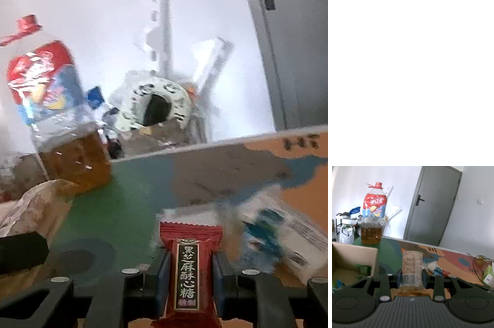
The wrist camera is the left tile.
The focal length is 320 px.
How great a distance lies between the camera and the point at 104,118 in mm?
1858

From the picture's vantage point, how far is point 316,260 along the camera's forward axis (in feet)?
0.690

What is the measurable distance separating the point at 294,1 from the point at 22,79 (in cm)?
158.7

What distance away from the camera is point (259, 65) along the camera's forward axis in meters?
1.730

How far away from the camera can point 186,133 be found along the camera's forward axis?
175.4cm

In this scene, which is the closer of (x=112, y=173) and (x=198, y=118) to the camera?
(x=112, y=173)

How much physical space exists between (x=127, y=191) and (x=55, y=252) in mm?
142

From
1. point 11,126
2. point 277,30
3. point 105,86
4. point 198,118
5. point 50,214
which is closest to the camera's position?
point 50,214

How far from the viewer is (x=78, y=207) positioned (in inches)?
18.55

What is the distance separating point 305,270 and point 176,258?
135 mm

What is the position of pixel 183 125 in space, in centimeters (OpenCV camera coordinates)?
(10.1, -20.4, 171.5)

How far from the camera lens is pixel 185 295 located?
11.1 centimetres

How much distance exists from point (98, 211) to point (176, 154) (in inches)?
6.60

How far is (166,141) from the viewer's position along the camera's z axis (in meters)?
1.774

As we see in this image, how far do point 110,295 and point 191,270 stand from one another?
0.046 metres

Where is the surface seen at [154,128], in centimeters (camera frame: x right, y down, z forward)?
(-5.3, -19.0, 173.8)

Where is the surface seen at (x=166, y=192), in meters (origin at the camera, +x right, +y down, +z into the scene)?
(0.003, 0.038, 0.434)

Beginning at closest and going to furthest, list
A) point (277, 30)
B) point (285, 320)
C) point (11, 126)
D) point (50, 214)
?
point (285, 320) → point (50, 214) → point (277, 30) → point (11, 126)

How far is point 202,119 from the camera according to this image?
1935 mm

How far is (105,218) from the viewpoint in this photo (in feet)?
1.378

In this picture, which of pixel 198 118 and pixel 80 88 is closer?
pixel 80 88

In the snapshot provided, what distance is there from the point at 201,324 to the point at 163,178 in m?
0.363

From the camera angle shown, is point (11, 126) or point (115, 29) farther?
point (11, 126)
